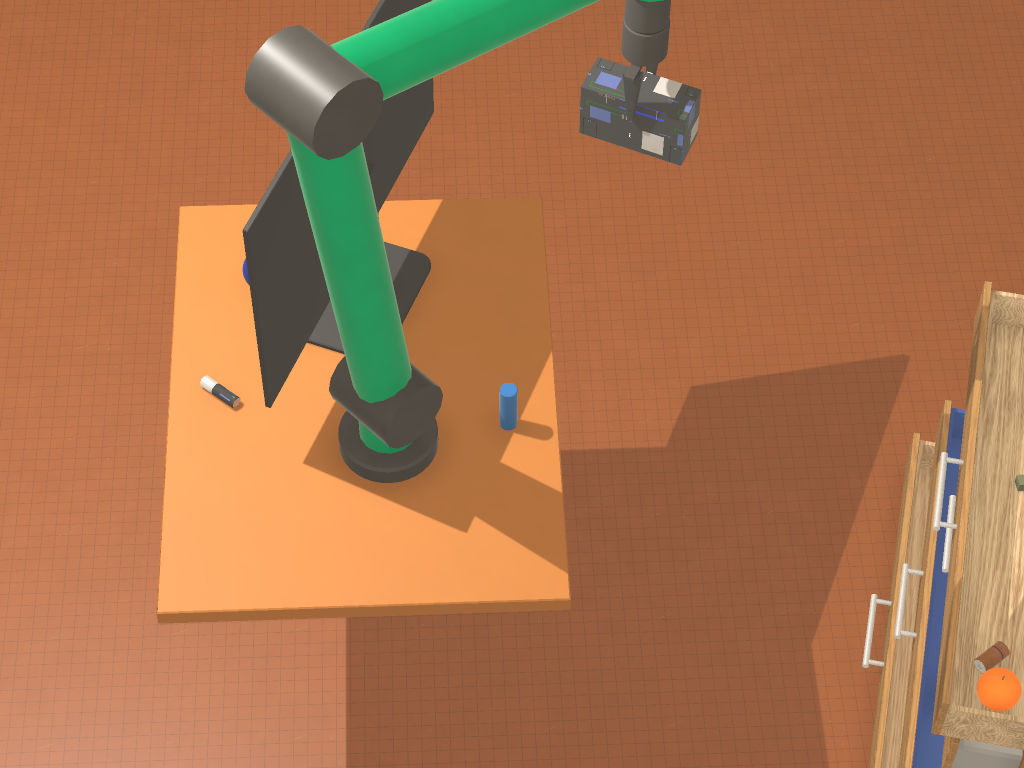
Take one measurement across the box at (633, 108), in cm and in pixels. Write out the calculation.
Physical span ≈ 17.3 cm
Edges: (581, 92), (697, 129)
Apparent span = √((697 − 581)² + (129 − 92)²) = 122 px
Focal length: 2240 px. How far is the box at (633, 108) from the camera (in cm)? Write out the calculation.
Distance = focal length × physical span / apparent span = 2240 × 17.3 / 122 = 317.6 cm
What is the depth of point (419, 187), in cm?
452.1
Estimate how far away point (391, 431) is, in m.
3.097
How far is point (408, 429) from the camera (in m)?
3.130
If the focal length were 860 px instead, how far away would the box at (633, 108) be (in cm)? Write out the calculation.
Distance = focal length × physical span / apparent span = 860 × 17.3 / 122 = 122.0 cm
